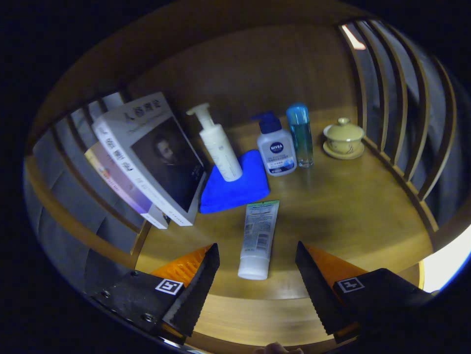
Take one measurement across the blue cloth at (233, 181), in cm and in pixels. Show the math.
True span ≈ 12.6 cm
Opposite edges: (203, 191), (265, 172)
Span in pixels = √((265 − 203)² + (191 − 172)²) = 65 px
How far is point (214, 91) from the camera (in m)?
0.266
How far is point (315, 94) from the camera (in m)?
0.264
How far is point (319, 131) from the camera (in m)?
0.327
